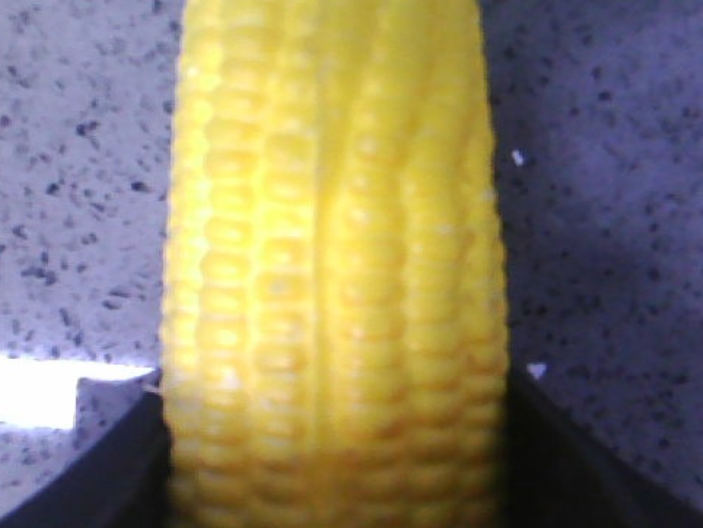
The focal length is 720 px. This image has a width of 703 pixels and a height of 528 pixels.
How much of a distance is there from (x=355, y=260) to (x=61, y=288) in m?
0.071

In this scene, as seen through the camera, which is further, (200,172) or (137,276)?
(137,276)

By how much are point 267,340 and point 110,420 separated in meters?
0.063

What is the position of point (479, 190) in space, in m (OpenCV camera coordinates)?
(0.017, -0.010, 0.095)

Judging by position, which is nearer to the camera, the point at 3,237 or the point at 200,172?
the point at 200,172

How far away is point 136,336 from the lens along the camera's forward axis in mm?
133

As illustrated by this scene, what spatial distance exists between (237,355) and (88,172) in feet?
0.205

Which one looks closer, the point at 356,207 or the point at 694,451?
the point at 356,207

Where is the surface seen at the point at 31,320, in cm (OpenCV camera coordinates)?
(-5.9, 1.0, 13.2)

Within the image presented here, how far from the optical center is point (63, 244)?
131 mm

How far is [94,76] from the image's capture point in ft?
0.423

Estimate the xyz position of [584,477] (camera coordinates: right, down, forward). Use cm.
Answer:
(2.5, 2.3, 8.1)

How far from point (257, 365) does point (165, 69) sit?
0.225ft

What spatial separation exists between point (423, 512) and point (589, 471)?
20mm

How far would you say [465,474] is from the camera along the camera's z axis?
0.082m

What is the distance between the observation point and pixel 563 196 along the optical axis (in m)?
0.133

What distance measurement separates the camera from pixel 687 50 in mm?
131

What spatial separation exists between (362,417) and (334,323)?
0.037ft

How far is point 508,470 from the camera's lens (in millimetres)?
83

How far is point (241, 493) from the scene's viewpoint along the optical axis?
86mm

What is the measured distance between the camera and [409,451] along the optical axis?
8.7cm
